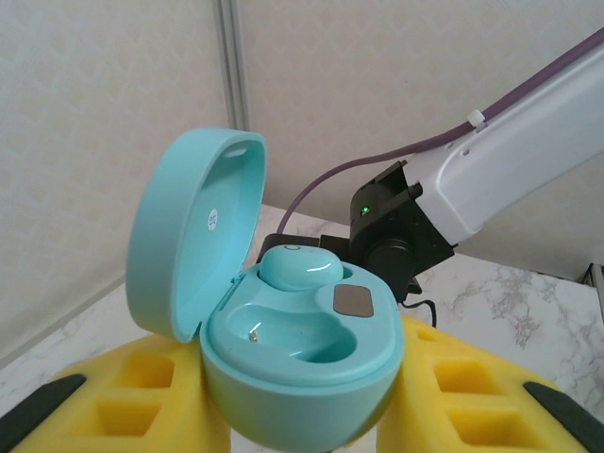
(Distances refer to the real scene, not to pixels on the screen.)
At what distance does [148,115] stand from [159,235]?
2.174 ft

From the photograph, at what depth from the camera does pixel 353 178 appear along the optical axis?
2.574 ft

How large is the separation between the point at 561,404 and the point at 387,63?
2.209 ft

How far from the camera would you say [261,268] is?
0.297 feet

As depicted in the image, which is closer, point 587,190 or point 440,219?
point 440,219

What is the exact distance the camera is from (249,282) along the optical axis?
8.7 centimetres

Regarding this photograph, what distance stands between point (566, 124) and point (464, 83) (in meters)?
0.44

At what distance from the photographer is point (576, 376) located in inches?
17.74

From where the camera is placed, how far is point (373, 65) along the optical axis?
655mm

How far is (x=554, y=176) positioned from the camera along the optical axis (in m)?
0.23

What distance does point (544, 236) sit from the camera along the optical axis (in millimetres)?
651

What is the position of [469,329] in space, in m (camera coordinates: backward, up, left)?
(-0.518, -0.147, -0.240)

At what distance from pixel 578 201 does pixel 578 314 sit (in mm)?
188

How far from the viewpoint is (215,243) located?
0.09 metres

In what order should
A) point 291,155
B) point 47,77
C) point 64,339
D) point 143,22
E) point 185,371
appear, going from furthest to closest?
point 291,155
point 143,22
point 64,339
point 47,77
point 185,371

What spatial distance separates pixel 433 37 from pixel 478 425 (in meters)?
0.66

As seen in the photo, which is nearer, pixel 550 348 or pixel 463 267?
pixel 550 348

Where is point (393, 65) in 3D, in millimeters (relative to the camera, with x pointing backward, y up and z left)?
(-639, 279, -162)

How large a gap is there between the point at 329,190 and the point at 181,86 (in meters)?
0.37

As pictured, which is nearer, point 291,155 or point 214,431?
point 214,431

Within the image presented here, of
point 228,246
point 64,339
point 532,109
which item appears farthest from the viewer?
point 64,339

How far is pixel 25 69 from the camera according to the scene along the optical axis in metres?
0.46

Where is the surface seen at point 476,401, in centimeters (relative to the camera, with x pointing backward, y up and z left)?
(-5.5, -2.7, -2.7)
